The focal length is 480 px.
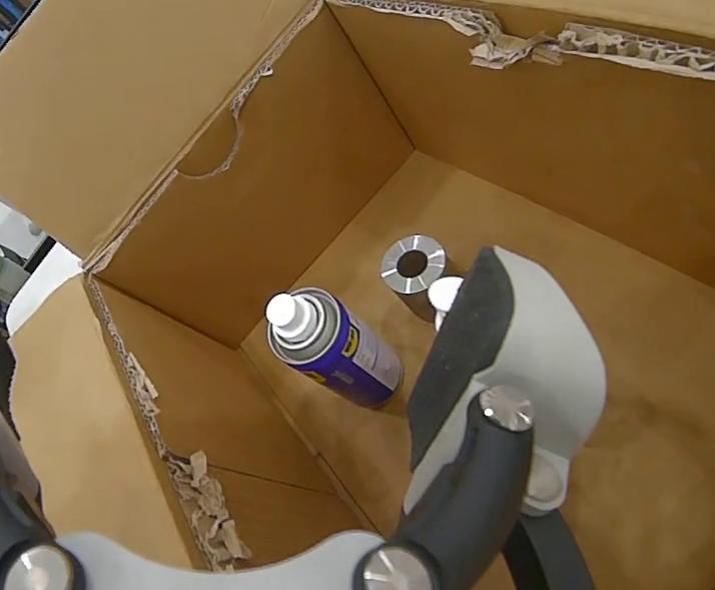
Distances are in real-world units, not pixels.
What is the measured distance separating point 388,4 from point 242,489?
25.2 cm

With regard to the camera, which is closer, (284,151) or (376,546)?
(376,546)

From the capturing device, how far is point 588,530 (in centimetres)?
27.2

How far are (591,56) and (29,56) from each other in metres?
0.29

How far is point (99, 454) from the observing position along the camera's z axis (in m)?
0.20

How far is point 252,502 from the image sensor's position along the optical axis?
0.23 metres

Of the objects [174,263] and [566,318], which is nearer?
[566,318]

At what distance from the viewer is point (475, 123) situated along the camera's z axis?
296mm

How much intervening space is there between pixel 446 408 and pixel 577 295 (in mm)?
239

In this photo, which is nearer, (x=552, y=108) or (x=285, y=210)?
(x=552, y=108)

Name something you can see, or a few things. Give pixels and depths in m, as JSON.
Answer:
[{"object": "spray can", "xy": [333, 347], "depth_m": 0.251}]

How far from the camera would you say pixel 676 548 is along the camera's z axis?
0.841 ft

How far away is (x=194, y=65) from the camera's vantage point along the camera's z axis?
266 millimetres

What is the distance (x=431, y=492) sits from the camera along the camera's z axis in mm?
80

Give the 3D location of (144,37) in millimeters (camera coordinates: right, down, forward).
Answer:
(-124, -149, 253)

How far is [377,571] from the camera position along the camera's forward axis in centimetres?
6.7

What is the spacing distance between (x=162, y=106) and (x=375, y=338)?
18.7 cm

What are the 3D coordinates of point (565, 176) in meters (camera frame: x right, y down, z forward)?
(0.110, -0.062, 0.285)
